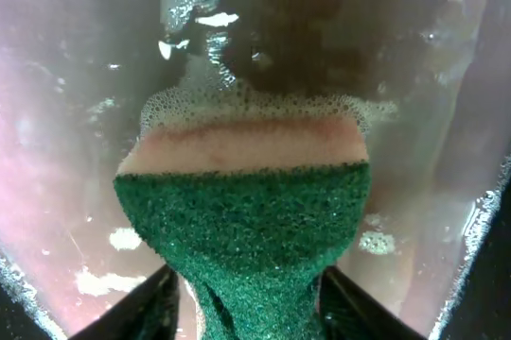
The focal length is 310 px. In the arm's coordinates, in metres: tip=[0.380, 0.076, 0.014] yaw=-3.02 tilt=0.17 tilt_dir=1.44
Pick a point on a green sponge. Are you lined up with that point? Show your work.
Green sponge: pixel (246, 217)
Where the gripper would land: (247, 281)
Error right in the picture ≈ 0.001 m
Error up in the picture ≈ 0.037 m
Picture right, in the arm's axes = (cos(yaw), sin(yaw)) = (cos(-3.02), sin(-3.02)) = (-0.993, -0.121)
Picture up, in the arm's axes = (-sin(yaw), cos(yaw)) = (0.121, -0.993)
Move = error right × picture right + error up × picture up = 0.001 × (-0.993, -0.121) + 0.037 × (0.121, -0.993) = (0.003, -0.037) m
Target = tip + move = (0.380, 0.076) + (0.003, -0.037) = (0.383, 0.039) m
Distance to move = √(0.003² + (-0.037)²) = 0.037 m
Lined up (within 0.02 m)? 0.037 ≥ 0.02, so no
